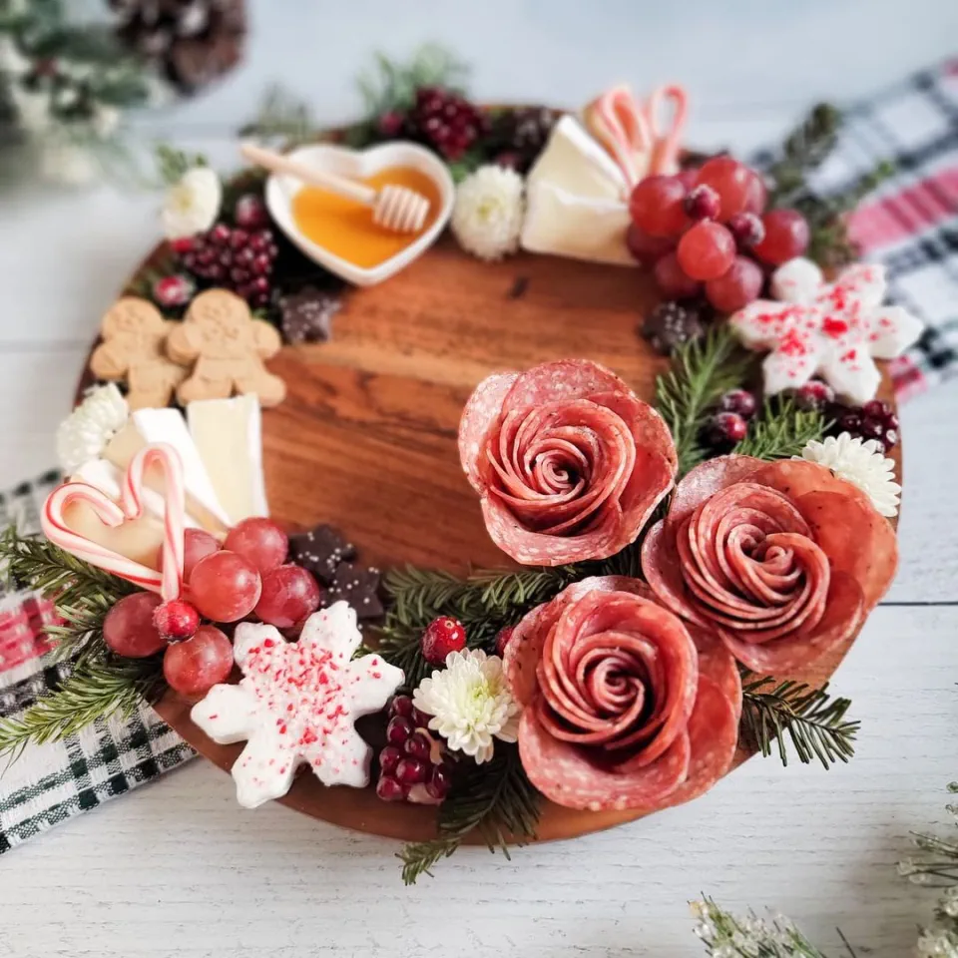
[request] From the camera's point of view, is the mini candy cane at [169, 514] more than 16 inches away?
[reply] yes
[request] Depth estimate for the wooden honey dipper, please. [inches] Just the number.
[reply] 25.3
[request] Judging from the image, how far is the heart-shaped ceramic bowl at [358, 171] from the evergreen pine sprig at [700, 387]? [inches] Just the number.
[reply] 7.2
